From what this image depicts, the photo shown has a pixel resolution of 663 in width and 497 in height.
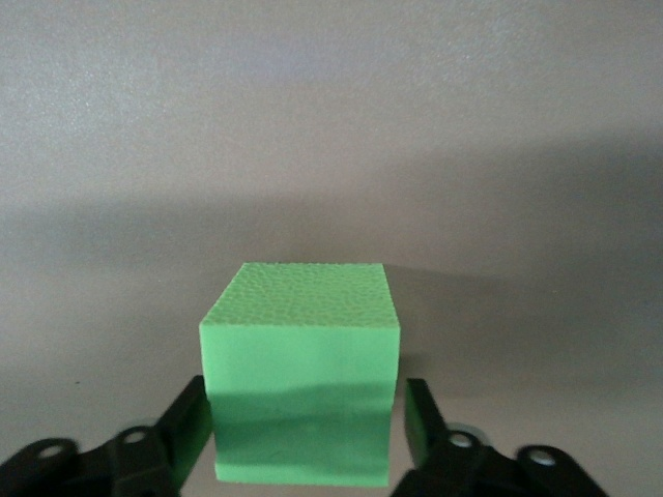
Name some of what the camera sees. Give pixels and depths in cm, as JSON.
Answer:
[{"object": "green block", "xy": [300, 362], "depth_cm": 12.4}]

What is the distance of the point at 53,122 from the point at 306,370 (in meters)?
0.140

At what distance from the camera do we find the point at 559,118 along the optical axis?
155 millimetres

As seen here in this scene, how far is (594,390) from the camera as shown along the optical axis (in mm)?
190

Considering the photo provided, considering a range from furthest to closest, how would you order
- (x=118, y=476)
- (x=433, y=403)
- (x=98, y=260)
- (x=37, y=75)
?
(x=98, y=260) → (x=37, y=75) → (x=433, y=403) → (x=118, y=476)

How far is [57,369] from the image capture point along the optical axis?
192 mm

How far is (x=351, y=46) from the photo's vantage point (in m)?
0.149

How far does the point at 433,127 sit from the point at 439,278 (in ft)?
0.207

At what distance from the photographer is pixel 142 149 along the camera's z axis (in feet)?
0.528

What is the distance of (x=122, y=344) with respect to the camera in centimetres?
18.7

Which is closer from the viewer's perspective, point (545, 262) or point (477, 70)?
point (477, 70)

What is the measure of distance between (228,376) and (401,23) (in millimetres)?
138

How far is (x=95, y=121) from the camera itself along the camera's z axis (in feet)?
0.519

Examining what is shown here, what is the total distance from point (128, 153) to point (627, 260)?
21.4cm

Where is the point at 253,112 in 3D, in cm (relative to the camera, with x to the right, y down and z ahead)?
(-3.2, -5.5, 15.6)

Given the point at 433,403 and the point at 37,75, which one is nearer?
the point at 433,403

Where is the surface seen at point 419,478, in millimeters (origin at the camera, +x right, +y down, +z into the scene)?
(18, 49, 87)

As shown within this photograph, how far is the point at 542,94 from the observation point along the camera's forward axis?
0.501ft
